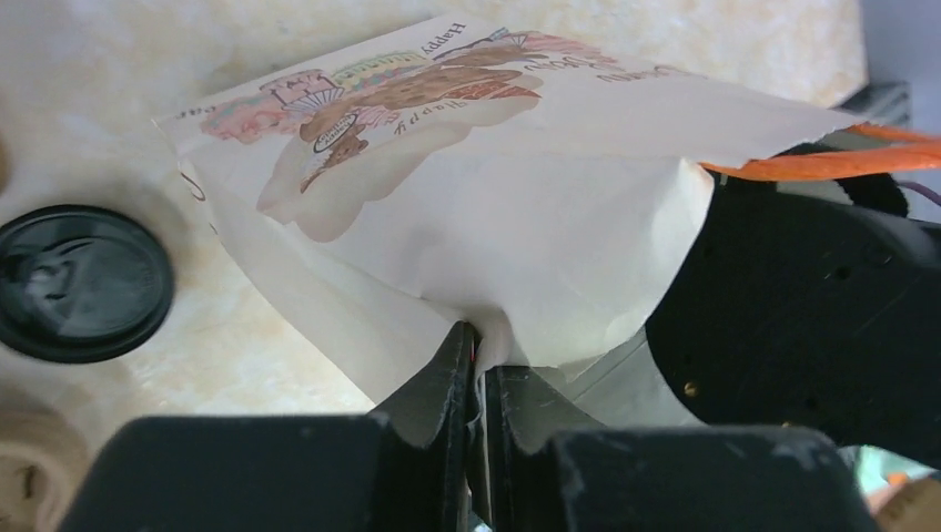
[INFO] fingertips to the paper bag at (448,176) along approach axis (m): 0.019
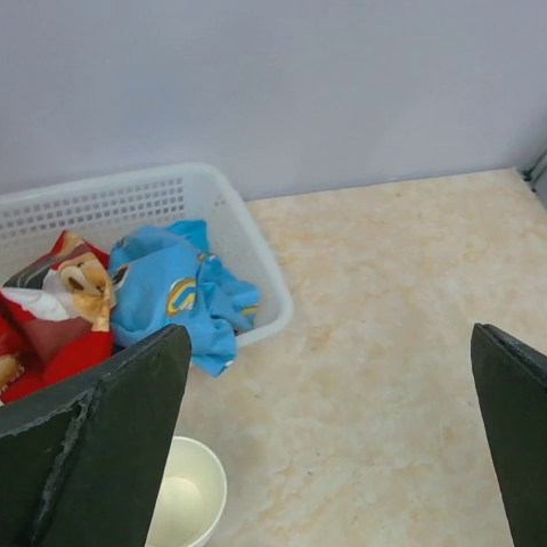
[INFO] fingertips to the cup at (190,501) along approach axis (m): 0.037
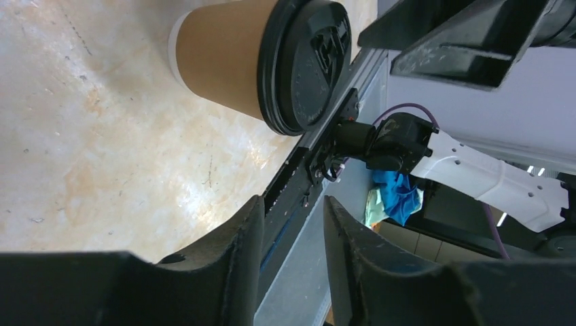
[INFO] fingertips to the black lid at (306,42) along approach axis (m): 0.070
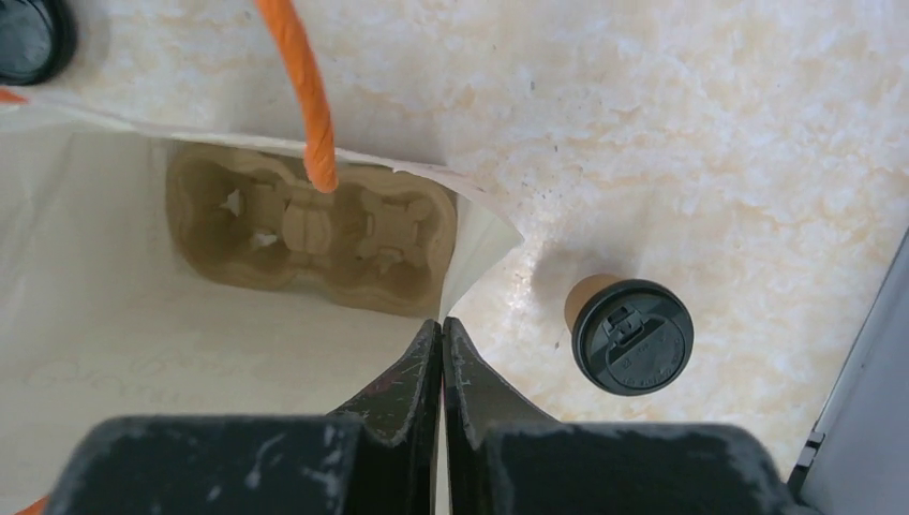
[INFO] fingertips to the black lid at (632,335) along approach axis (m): 0.095
